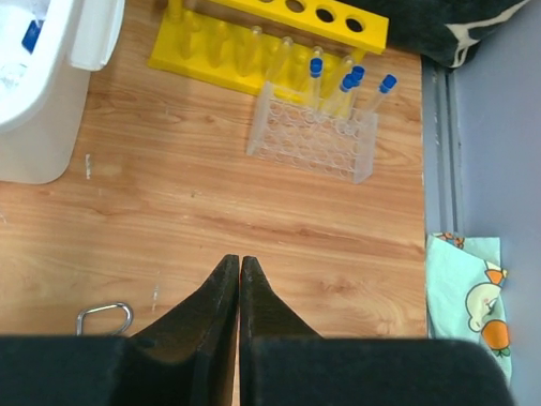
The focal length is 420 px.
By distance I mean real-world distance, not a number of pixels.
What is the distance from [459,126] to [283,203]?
30.2 cm

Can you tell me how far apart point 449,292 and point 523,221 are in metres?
0.114

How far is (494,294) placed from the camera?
47.6cm

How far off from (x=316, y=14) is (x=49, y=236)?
1.122 feet

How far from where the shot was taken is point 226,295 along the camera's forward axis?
104 mm

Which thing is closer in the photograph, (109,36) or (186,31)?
(109,36)

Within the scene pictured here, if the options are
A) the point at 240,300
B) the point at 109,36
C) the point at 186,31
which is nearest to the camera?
the point at 240,300

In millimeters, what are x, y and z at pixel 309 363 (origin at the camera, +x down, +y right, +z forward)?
(12, 3, 32)

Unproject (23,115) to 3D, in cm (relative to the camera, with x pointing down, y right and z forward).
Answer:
(-5.1, -14.3, 23.5)

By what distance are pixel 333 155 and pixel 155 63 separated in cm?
22.0

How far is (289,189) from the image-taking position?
0.459m

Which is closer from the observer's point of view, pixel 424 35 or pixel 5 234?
pixel 5 234

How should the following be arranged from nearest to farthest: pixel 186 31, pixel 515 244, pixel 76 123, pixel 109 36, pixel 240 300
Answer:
pixel 240 300 < pixel 109 36 < pixel 76 123 < pixel 186 31 < pixel 515 244

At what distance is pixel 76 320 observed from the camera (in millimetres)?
371

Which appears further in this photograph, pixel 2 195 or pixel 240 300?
pixel 2 195

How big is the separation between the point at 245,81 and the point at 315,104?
0.082 metres

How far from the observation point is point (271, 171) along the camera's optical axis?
459 millimetres

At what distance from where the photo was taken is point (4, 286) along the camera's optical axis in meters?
0.364

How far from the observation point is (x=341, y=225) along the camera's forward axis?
463 mm

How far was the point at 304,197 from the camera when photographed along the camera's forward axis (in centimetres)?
46.1

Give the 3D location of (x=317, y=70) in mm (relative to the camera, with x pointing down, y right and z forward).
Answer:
(-130, 46, 412)

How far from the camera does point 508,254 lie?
0.482m

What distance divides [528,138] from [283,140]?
10.85 inches
